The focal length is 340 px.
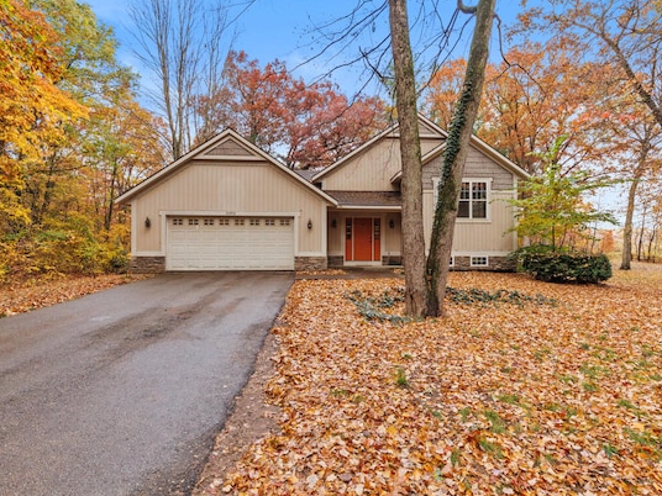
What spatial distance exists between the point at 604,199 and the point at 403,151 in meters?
15.6

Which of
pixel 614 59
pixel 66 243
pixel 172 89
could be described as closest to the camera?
pixel 614 59

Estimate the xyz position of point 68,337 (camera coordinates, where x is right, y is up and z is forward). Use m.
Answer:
(-3.86, -1.32, 5.04)

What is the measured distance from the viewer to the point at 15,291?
914 centimetres

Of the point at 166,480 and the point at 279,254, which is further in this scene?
the point at 279,254

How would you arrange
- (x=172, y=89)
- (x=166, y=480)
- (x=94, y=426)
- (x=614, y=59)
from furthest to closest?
1. (x=172, y=89)
2. (x=614, y=59)
3. (x=94, y=426)
4. (x=166, y=480)

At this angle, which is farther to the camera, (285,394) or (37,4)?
(37,4)

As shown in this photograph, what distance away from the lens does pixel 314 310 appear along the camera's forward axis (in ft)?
22.1

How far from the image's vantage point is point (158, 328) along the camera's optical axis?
5.53 m

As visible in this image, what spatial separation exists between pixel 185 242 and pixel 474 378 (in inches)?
424

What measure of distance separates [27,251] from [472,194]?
15.8 meters

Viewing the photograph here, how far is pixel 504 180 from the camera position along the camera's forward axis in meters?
13.0

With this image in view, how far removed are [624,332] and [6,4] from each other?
10.5 metres

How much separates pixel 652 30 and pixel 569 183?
397 centimetres

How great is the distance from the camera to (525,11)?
9.91 metres

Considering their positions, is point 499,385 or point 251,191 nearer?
point 499,385

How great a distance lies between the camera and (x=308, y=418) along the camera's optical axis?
9.68 ft

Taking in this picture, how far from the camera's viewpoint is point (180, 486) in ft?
7.11

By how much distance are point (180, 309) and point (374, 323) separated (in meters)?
3.90

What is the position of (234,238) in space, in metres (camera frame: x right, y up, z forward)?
(-3.48, 0.34, 12.22)

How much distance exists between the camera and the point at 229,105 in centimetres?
1980

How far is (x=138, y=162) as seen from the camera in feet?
58.9

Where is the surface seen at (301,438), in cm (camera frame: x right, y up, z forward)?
(-23, -149, 266)
